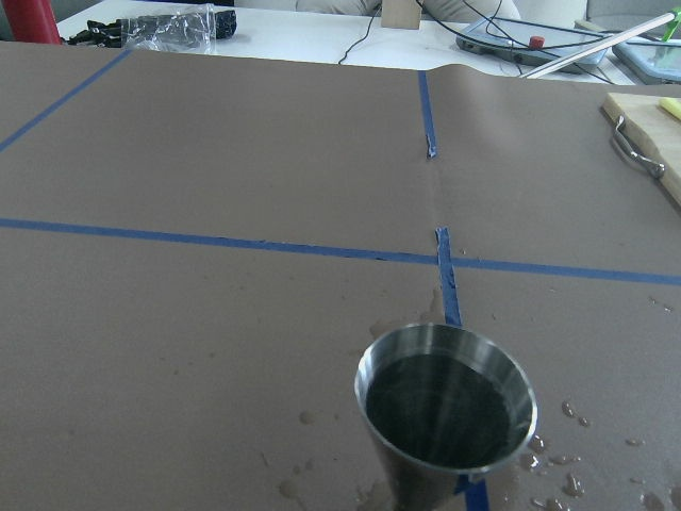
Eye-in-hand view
Of the surface at 474,168 and the surface at 319,265, nearest the camera position is the surface at 319,265.
From the viewpoint of this photo, the surface at 110,79 is 597 mm away.
Of the surface at 188,148 and the surface at 330,252, the one with the larger depth is the surface at 188,148.
The surface at 54,94 appears at a camera distance of 557 mm.
